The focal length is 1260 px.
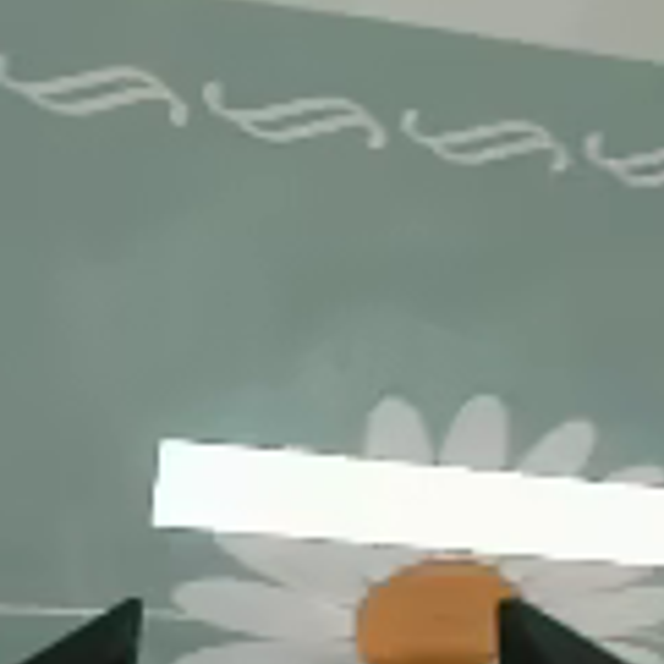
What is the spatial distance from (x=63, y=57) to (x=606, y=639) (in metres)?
0.183

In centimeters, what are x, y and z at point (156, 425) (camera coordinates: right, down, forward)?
(-3.5, 1.9, 25.1)

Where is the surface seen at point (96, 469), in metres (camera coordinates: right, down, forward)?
(-0.048, 0.028, 0.254)

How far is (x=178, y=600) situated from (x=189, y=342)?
6.5cm

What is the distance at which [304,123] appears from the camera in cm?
22.7

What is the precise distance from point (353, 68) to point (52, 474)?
10.1 cm

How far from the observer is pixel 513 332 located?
25.4 centimetres

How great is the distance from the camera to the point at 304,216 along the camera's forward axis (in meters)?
0.235

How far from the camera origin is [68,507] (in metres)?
0.257

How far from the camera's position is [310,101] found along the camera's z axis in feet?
0.738

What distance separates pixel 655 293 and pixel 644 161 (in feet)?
0.094

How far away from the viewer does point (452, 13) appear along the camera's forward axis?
0.222 metres

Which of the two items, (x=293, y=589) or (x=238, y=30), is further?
(x=293, y=589)

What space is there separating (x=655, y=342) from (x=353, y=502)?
0.071m

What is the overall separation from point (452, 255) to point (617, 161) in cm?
3.5

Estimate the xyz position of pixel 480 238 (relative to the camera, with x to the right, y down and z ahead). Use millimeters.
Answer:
(28, -18, 243)

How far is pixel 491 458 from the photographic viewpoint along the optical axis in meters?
0.267

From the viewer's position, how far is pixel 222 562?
0.886ft

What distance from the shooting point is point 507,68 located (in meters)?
0.228
